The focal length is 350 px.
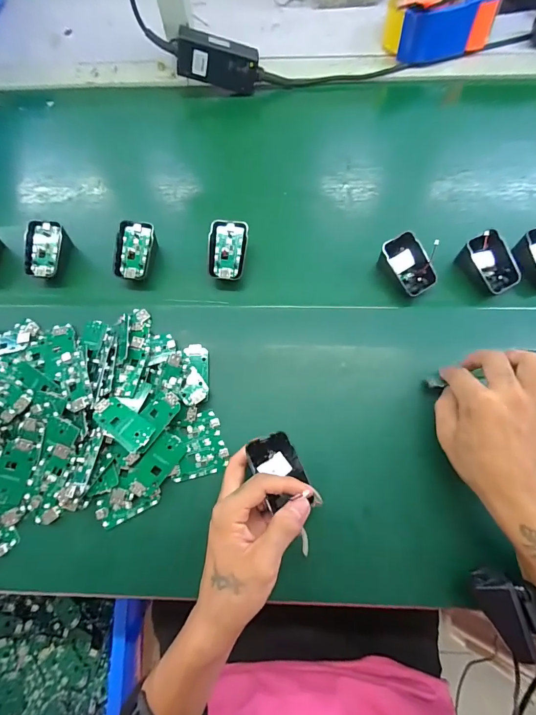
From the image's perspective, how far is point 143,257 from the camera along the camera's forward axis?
421 millimetres

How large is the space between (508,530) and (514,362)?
0.140 meters

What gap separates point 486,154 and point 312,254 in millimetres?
357

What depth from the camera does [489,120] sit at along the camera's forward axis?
609 millimetres

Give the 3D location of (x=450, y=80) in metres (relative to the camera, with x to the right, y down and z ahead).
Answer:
(0.299, -0.455, 0.579)

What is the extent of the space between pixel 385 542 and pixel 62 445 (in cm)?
33.2

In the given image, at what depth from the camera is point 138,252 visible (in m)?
0.424

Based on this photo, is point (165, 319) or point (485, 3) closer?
point (165, 319)

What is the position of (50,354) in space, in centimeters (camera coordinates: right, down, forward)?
(-23.6, -0.3, 38.2)

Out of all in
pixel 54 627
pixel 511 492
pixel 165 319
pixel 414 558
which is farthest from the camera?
pixel 54 627

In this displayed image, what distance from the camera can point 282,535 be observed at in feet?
0.875

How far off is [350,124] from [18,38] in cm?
61.5

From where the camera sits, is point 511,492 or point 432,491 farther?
point 432,491

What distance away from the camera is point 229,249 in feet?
1.378

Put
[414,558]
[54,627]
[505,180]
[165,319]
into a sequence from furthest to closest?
[54,627] → [505,180] → [165,319] → [414,558]

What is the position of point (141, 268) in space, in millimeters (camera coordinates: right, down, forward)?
(-152, -107, 421)

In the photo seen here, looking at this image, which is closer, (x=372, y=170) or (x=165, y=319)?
(x=165, y=319)

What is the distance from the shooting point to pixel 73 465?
1.144 feet

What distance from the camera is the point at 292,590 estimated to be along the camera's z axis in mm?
322

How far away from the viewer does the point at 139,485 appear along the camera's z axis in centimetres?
34.3

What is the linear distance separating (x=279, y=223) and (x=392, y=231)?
0.234 m

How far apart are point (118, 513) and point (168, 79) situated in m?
0.652

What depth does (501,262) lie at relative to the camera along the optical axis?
411 mm
